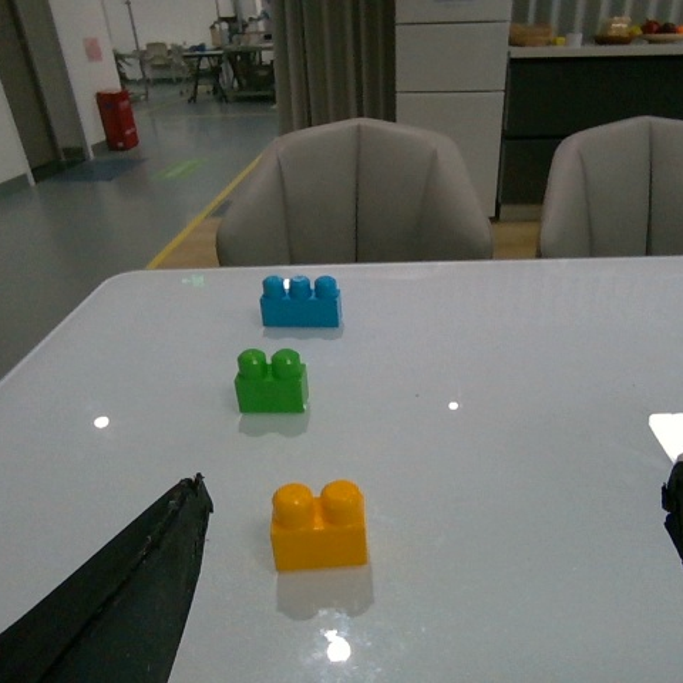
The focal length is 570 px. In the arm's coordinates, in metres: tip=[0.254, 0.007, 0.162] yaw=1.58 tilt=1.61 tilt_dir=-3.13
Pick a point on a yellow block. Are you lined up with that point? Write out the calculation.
Yellow block: at (319, 527)
Where the gripper would land if lowered vertically: below the picture
Offset right in the picture ≈ -0.037 m
Offset up in the picture ≈ 0.196 m
Picture right, in the arm's axes = (cos(yaw), sin(yaw)) = (cos(1.58), sin(1.58)) = (-0.009, 1.000)
Picture up, in the arm's axes = (-sin(yaw), cos(yaw)) = (-1.000, -0.009)
Move = offset right × picture right + offset up × picture up = -0.037 × (-0.009, 1.000) + 0.196 × (-1.000, -0.009) = (-0.196, -0.039) m
Goal = tip + move = (0.254, 0.007) + (-0.196, -0.039) = (0.058, -0.032) m
Length of the move = √((-0.196)² + (-0.039)²) = 0.200 m
Lined up (within 0.02 m)? 0.200 ≥ 0.02, so no
